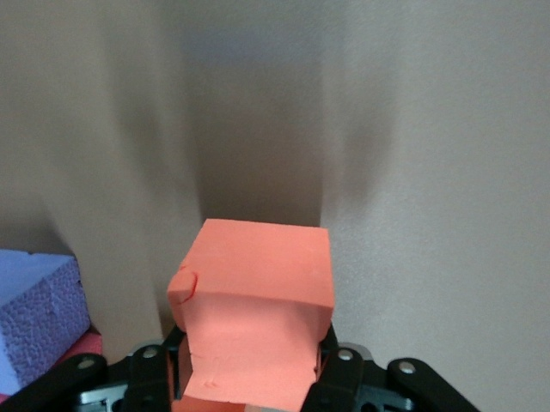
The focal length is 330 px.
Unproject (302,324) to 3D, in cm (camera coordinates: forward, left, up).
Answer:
(12.0, -0.9, -4.1)

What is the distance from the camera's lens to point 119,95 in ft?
0.58

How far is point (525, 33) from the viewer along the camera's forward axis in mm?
146

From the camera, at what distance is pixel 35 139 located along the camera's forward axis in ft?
0.63

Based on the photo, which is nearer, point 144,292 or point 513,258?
point 513,258

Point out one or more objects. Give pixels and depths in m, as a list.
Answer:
- orange block (259, 318): 0.121 m
- purple block (34, 318): 0.192 m

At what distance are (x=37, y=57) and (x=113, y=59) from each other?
4.3cm

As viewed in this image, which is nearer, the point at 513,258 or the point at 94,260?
the point at 513,258

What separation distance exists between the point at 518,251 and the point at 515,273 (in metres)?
0.01

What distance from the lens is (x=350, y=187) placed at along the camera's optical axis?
0.591 feet

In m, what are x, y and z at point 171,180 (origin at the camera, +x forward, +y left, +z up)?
(0.191, 0.061, 0.017)

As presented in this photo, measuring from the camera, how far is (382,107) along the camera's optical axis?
0.538 ft

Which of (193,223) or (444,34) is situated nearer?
(444,34)

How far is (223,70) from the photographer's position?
0.17 metres

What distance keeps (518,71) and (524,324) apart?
14.4cm

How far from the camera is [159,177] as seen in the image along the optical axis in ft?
0.63

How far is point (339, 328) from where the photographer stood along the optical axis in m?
0.21

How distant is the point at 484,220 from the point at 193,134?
0.535 ft
